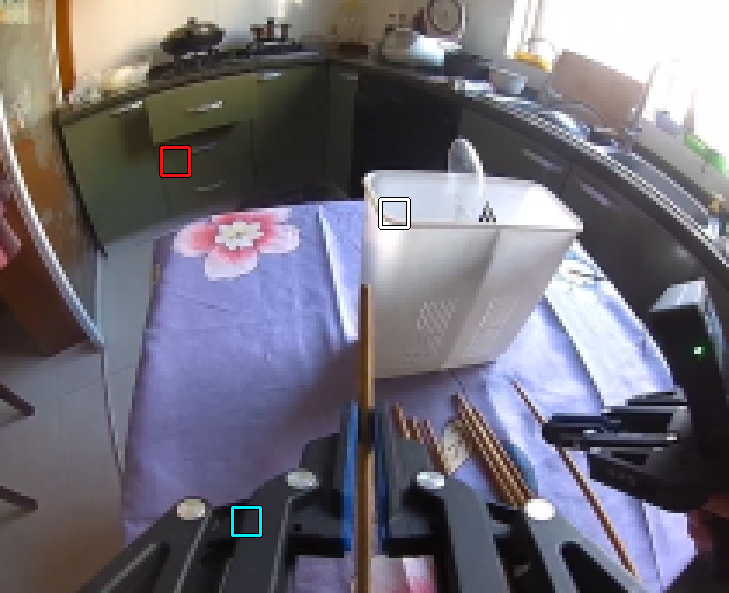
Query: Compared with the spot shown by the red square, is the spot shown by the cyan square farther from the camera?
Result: nope
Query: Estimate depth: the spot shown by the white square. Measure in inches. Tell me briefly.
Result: 9.0in or so.
